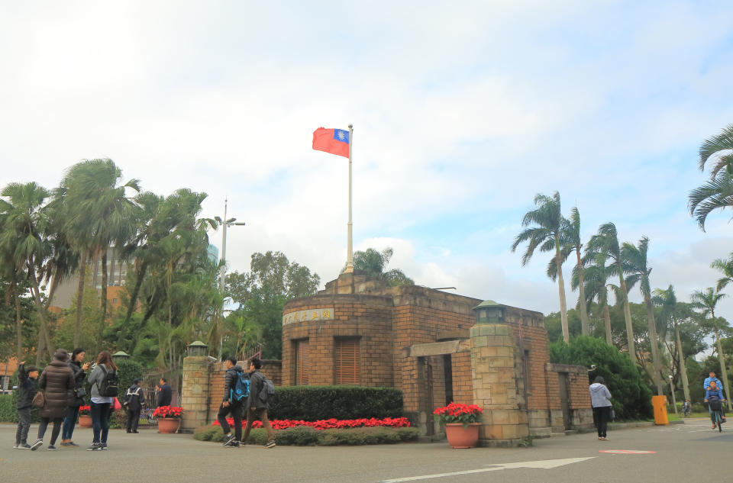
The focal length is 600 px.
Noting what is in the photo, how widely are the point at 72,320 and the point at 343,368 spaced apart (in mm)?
28951

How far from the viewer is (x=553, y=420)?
18312 mm

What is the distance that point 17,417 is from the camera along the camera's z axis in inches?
877

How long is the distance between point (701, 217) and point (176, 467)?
15.7m

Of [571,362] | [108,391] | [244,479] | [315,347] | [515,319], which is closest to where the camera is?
[244,479]

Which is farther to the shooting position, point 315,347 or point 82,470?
point 315,347

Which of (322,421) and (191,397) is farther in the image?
(191,397)

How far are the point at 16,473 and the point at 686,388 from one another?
171 ft

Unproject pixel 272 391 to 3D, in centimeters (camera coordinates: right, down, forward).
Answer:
(-176, 279, 1114)

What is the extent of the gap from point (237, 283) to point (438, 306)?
33.5 metres

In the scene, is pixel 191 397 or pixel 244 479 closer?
pixel 244 479

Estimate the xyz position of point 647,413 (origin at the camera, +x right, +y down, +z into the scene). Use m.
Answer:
(11.40, 7.01, 24.28)

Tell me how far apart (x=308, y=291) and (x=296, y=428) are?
35.0 metres

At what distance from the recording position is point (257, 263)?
48562mm

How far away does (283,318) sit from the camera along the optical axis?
17.7 meters

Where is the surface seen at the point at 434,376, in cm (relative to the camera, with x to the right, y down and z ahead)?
(181, 362, 1599)

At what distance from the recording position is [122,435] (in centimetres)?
1521

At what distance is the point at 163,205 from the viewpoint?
3073 centimetres

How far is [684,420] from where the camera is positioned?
28.5 meters

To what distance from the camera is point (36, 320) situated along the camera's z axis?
36.1 metres

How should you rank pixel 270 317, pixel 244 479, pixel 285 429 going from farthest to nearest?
1. pixel 270 317
2. pixel 285 429
3. pixel 244 479

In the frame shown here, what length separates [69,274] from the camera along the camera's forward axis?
93.9ft

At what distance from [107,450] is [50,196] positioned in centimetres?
2116
